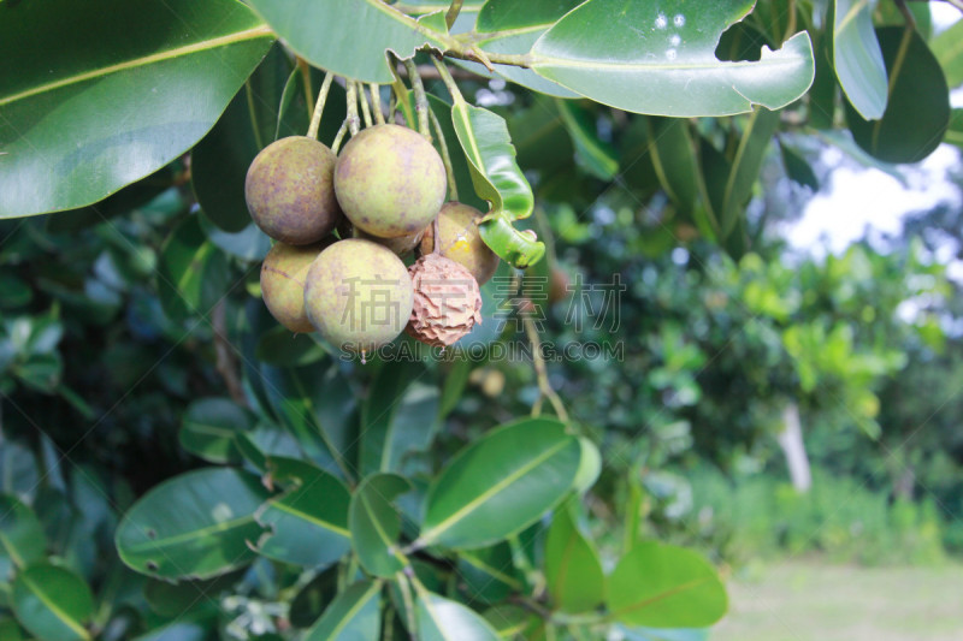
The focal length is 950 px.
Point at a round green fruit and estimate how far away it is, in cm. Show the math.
Position in the image: (358, 295)
Edge pixels: (340, 241), (376, 348)
Span in pixels = √((376 − 340)² + (348 − 241)²) = 113 px
True span ≈ 3.5 cm
Distance = focal length × true span / span in pixels = 950 × 3.5 / 113 = 29.4 cm
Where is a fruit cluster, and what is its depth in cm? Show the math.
Position in the image: (367, 239)
Edge pixels: (252, 162), (480, 319)
Span in pixels = √((480 − 252)² + (319 − 162)²) = 277 px
True span ≈ 8.7 cm
Distance = focal length × true span / span in pixels = 950 × 8.7 / 277 = 29.8 cm
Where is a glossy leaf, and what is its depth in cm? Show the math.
Position in the image: (497, 183)
Edge pixels: (462, 100), (525, 266)
Span in pixels = √((525 − 462)² + (266 − 100)²) = 178 px
True span ≈ 5.6 cm
Distance = focal length × true span / span in pixels = 950 × 5.6 / 178 = 29.9 cm
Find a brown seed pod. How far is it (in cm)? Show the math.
Position in the image: (443, 301)
Edge pixels: (441, 255), (443, 346)
Span in pixels = √((443 − 441)² + (346 − 255)²) = 91 px
True span ≈ 3.0 cm
Distance = focal length × true span / span in pixels = 950 × 3.0 / 91 = 31.3 cm
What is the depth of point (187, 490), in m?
0.46
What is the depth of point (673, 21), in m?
0.32
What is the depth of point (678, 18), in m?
0.32
